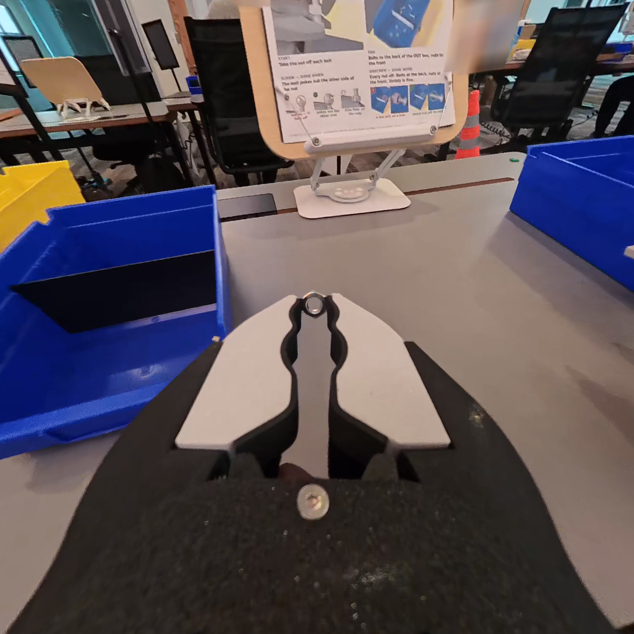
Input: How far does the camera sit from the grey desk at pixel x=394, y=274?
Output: Maybe 37.9cm.
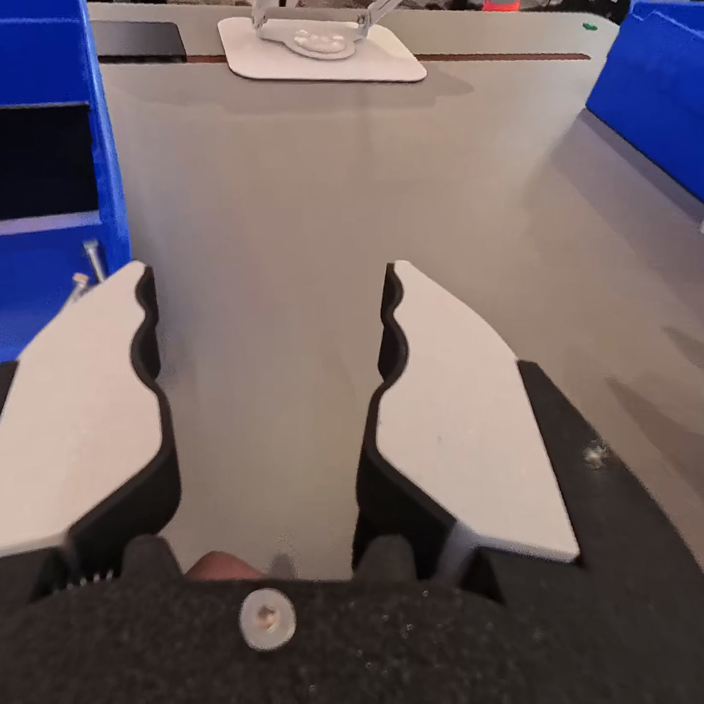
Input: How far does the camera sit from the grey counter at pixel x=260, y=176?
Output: Maybe 34.6cm.
